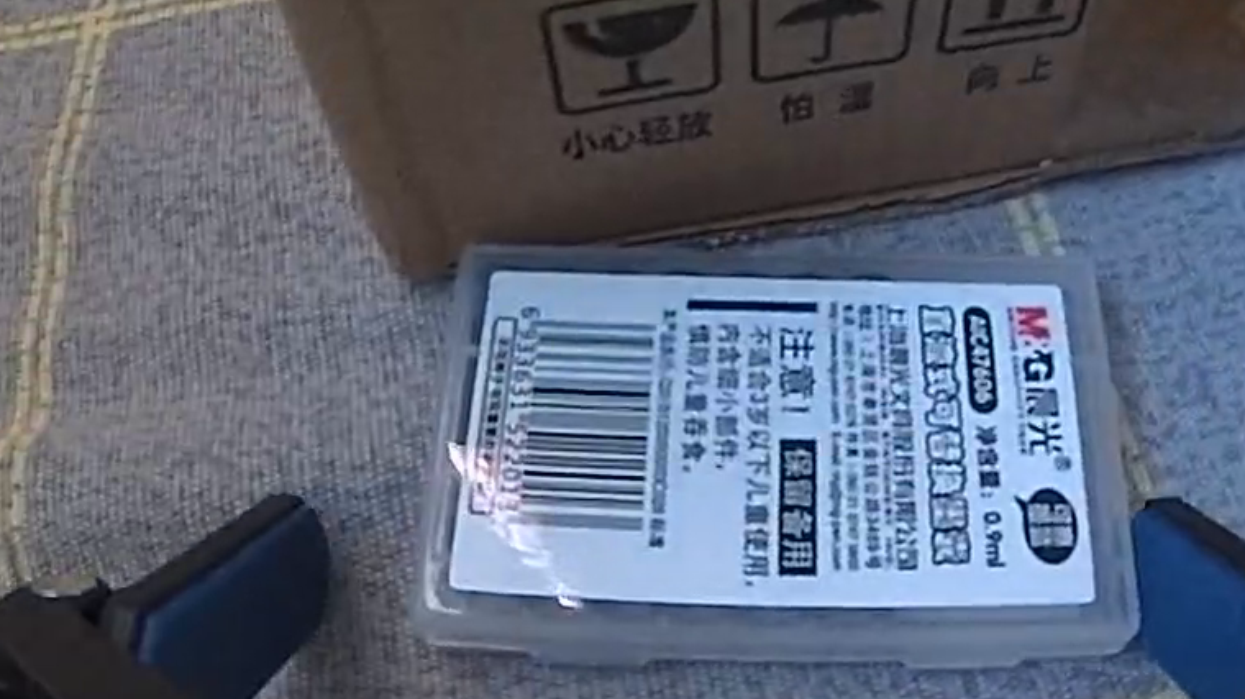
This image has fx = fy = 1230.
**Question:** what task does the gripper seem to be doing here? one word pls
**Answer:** grasping

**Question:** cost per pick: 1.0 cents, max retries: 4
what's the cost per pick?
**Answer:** 1.0 cents

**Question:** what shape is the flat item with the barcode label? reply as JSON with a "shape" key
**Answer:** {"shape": "rectangle"}

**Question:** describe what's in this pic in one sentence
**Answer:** A gripper with blue-padded fingers is around a clear plastic case with a white Chinese label and barcode, lying on a grey cloth with yellowish lines next to a brown cardboard box.

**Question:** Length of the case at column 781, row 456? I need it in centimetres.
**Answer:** 8.6 cm

